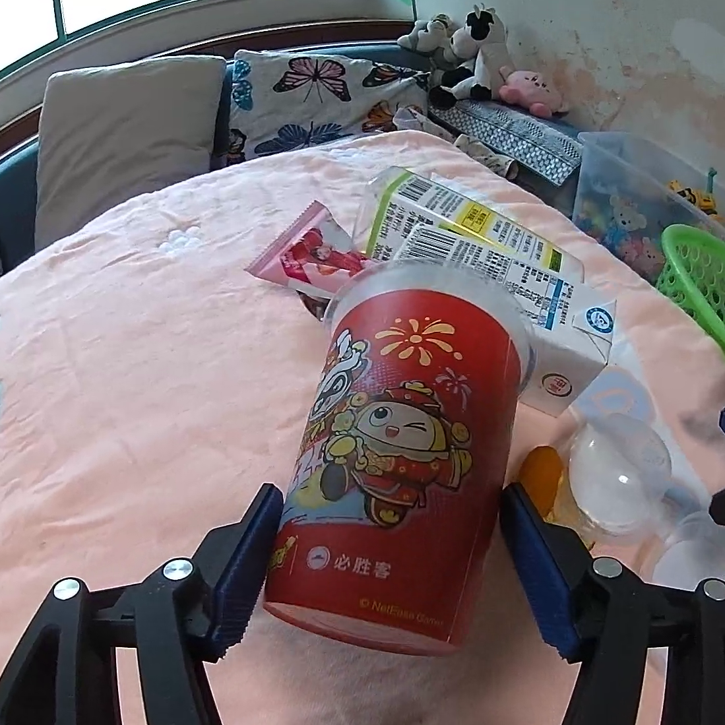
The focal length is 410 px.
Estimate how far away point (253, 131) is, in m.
0.860
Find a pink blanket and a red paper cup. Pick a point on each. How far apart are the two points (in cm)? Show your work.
Pink blanket: at (105, 406), depth ~ 20.5 cm
Red paper cup: at (391, 501), depth ~ 9.0 cm
Difference across the image ~ 17.4 cm
Depth difference = 20.5 - 9.0 = 11.5 cm
Total distance = sqrt(difference across the image**2 + depth difference**2) = sqrt(17.4**2 + 11.5**2) = 20.9 cm
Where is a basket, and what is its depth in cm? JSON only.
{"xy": [718, 287], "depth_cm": 38.9}
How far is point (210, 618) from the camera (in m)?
0.064
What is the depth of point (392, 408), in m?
0.105
